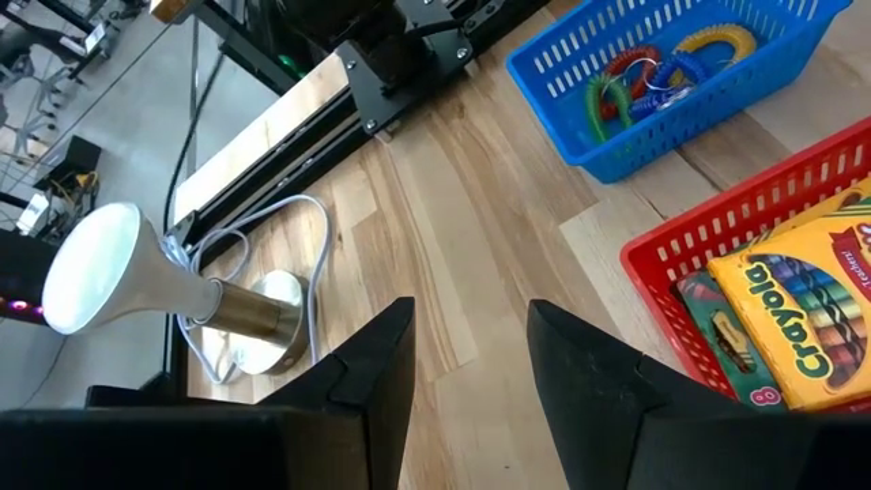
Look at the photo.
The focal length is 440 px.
Prompt: Quick one: fingertip distance to the red basket at pixel column 697, row 237? Write numbers in words.
Response: Sixteen centimetres

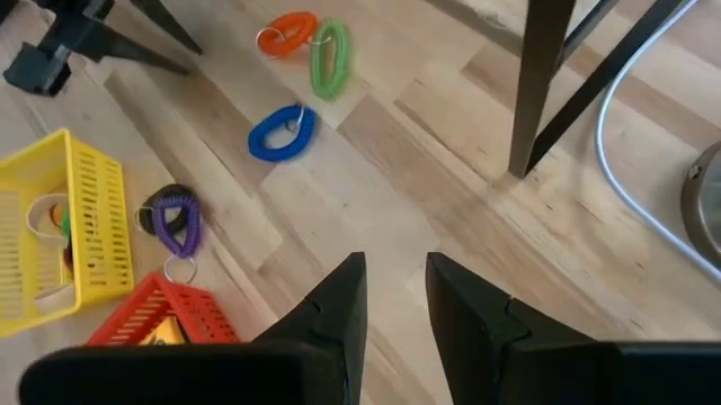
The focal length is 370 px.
Prompt: Quick one: fingertip distance to the purple coil at pixel column 178, row 201? Write numbers in words.
Response: Twenty-six centimetres

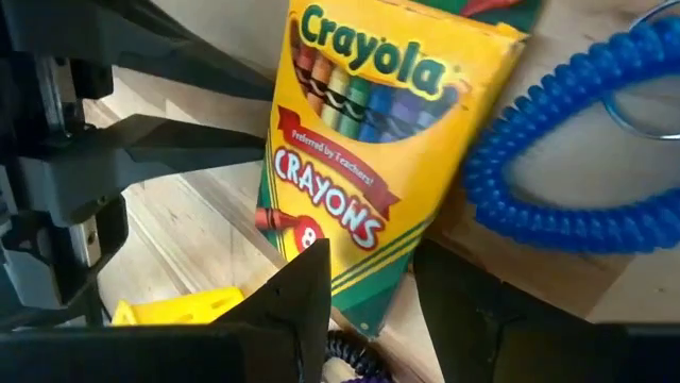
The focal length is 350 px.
Prompt: Quick one: fingertip distance to the yellow-and-green crayon box at pixel column 395, row 68? Write numbers in words.
Response: Five centimetres

